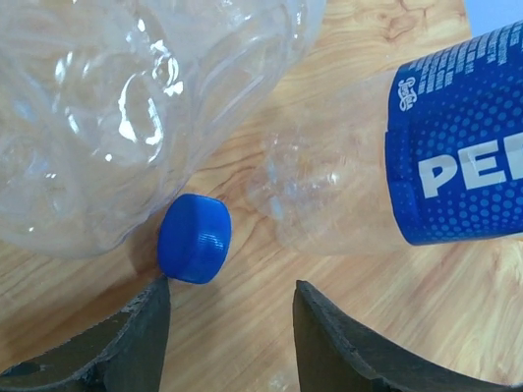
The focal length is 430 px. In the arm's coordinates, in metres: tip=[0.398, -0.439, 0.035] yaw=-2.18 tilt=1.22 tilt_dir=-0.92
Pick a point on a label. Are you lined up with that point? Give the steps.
Label: at (515, 141)
Spot straight below the gripper: (199, 293)
Error right in the image ≈ 0.025 m
Error up in the image ≈ 0.034 m
Image right, in the arm's axes = (cos(yaw), sin(yaw)) = (cos(-2.18), sin(-2.18)) = (-0.572, -0.820)
Image up, in the arm's axes = (-sin(yaw), cos(yaw)) = (0.820, -0.572)
Move = error right × image right + error up × image up = 0.025 × (-0.572, -0.820) + 0.034 × (0.820, -0.572) = (0.014, -0.040) m
New position = tip + move = (0.398, -0.439) + (0.014, -0.040) = (0.412, -0.479) m
Length of the move = √(0.014² + (-0.040)²) = 0.042 m
Lined up (within 0.02 m)? 0.042 ≥ 0.02, so no
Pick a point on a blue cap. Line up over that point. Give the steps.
Blue cap: at (195, 233)
Spot straight below the gripper: (199, 293)
Error right in the image ≈ -0.022 m
Error up in the image ≈ 0.015 m
Image right, in the arm's axes = (cos(yaw), sin(yaw)) = (cos(-2.18), sin(-2.18)) = (-0.572, -0.820)
Image up, in the arm's axes = (-sin(yaw), cos(yaw)) = (0.820, -0.572)
Move = error right × image right + error up × image up = -0.022 × (-0.572, -0.820) + 0.015 × (0.820, -0.572) = (0.025, 0.009) m
New position = tip + move = (0.398, -0.439) + (0.025, 0.009) = (0.423, -0.430) m
Length of the move = √(0.025² + 0.009²) = 0.027 m
Lined up to begin with (within 0.02 m)? 0.027 ≥ 0.02, so no
